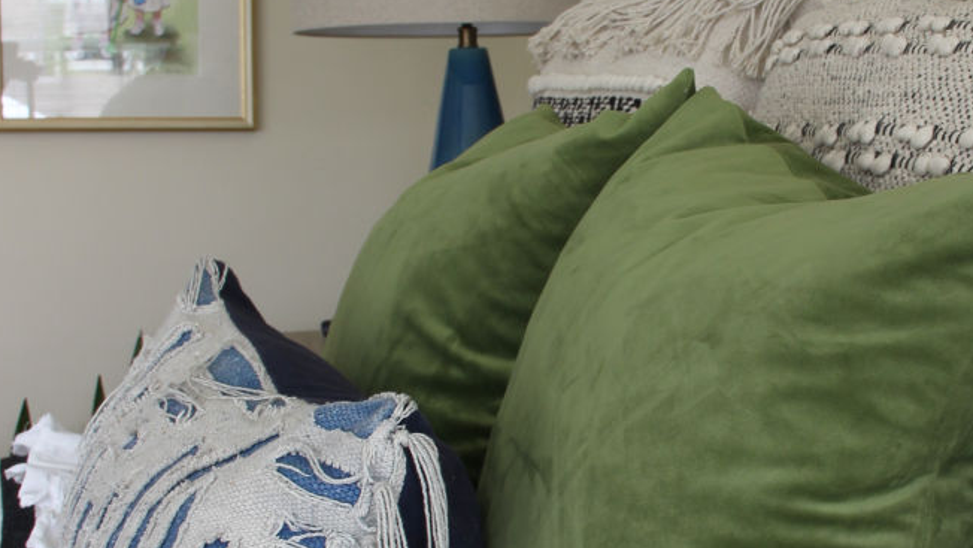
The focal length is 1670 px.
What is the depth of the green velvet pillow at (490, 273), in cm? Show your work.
Edge pixels: (689, 73), (469, 468)
Real size ≈ 31.2 cm
Size in pixels = sqrt((689 - 469)^2 + (468 - 73)^2) = 452 px
Distance from the camera = focal length * real size / size in pixels = 1670 * 31.2 / 452 = 115.3 cm
